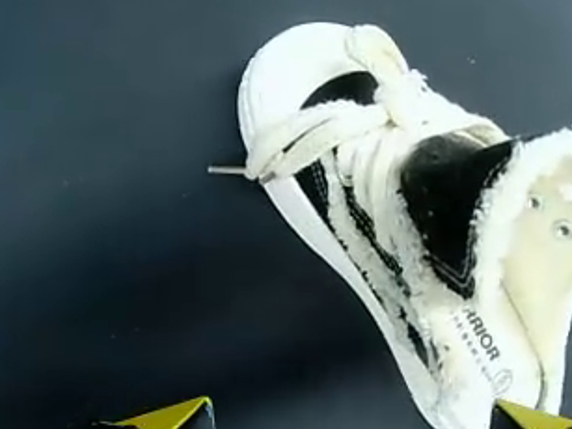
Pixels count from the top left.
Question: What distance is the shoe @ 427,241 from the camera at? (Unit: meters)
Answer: 0.114 m

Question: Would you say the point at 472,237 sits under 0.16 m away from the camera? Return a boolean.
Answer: true

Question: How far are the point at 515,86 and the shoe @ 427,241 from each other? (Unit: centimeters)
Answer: 21.5 cm

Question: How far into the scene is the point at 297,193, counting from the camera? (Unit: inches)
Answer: 7.3 in

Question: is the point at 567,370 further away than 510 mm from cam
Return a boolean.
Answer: false

